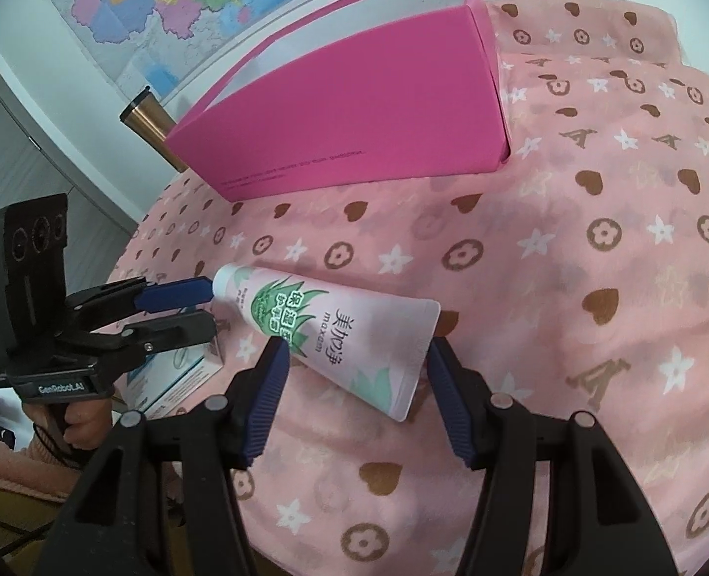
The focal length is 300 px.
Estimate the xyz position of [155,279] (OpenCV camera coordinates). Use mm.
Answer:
(-240, -6, 311)

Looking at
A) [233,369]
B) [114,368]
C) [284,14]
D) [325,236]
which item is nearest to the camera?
[114,368]

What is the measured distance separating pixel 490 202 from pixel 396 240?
2.32 inches

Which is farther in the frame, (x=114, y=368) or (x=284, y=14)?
(x=284, y=14)

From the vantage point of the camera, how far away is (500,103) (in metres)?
0.124

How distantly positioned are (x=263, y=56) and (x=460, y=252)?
14.76 inches

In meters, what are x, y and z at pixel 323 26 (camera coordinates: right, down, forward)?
(-0.040, -0.331, 0.278)

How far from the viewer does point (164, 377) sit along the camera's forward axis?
0.602ft

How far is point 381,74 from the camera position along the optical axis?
12.5cm

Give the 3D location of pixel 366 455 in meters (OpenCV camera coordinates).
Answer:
(0.005, 0.073, 0.117)

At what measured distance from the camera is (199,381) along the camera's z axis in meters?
0.183

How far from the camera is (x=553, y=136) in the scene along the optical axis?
0.146m

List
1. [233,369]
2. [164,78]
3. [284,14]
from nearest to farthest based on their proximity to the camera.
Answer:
1. [233,369]
2. [284,14]
3. [164,78]

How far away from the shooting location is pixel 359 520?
0.103m

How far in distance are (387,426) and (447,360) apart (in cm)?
4.5

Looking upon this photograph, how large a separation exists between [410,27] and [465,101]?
0.158 feet

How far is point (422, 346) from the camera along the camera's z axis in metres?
0.113

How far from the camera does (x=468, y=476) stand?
94mm

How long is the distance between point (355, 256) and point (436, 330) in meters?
0.071

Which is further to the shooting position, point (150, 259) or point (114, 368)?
point (150, 259)

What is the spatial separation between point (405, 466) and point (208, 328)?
0.116 metres

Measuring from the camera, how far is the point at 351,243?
0.617 ft

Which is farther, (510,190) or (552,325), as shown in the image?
(510,190)
